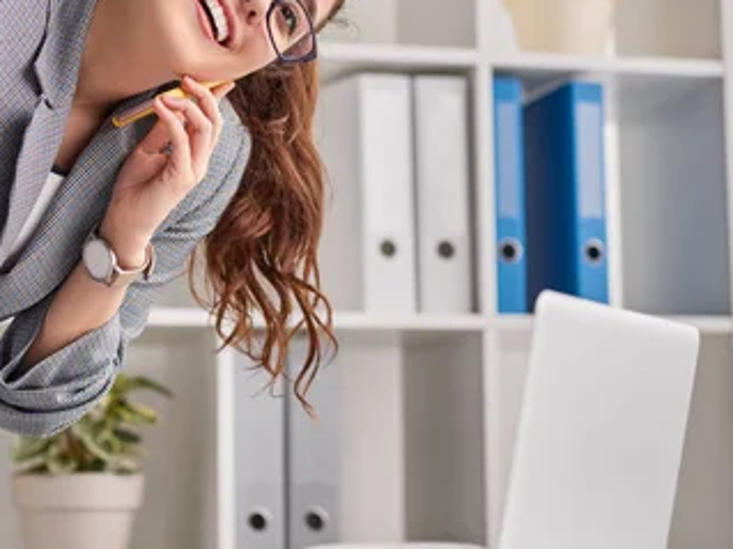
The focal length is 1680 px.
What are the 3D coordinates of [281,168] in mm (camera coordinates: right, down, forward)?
(-82, -102, 1626)

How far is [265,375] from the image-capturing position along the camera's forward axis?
2.46 metres

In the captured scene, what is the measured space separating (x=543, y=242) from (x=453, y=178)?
0.21 metres

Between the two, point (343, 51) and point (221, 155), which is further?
point (343, 51)

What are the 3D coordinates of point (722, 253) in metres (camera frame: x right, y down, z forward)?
(0.54, -0.03, 2.62)

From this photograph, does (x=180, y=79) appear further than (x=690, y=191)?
No

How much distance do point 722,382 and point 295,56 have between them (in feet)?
4.66

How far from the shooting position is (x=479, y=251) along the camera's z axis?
250 centimetres

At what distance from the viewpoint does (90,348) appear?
1418 millimetres

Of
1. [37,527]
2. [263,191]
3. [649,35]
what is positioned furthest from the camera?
[649,35]

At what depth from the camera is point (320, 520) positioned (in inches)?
97.0

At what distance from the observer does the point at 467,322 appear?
246 cm

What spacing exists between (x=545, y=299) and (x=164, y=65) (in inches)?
24.2

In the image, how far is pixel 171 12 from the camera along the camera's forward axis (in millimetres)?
1335

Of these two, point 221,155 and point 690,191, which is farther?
point 690,191

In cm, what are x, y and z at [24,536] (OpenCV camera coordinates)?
(-50, 38, 241)

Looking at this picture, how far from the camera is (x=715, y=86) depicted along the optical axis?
2649mm

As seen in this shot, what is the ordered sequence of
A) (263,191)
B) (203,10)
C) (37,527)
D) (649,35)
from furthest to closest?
(649,35) → (37,527) → (263,191) → (203,10)

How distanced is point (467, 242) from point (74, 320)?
118 cm

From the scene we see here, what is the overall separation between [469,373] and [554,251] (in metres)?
0.24

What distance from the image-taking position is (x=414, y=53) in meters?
2.49

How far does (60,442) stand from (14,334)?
39.8 inches

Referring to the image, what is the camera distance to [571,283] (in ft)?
8.40
